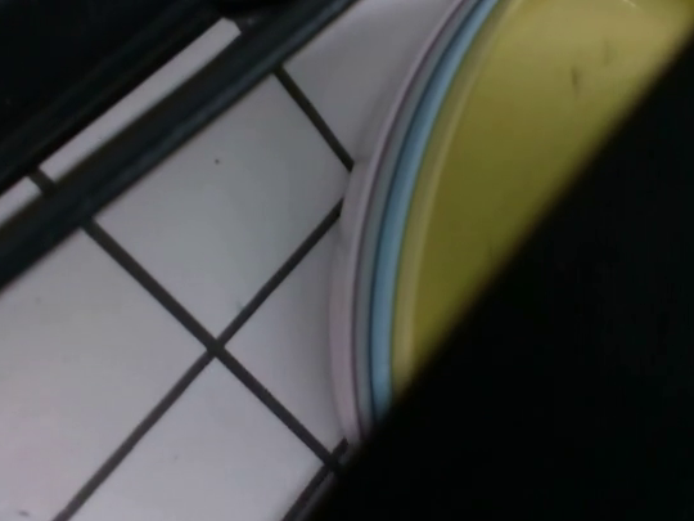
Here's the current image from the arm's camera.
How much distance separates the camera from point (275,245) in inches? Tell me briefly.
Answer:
Its depth is about 8 inches.
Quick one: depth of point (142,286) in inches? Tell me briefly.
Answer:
Its depth is about 7 inches.
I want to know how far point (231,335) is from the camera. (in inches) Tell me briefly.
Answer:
The depth is 7 inches.
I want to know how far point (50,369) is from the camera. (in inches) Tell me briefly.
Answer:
The depth is 7 inches.
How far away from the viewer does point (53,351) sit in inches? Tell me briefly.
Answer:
I'd estimate 7 inches.
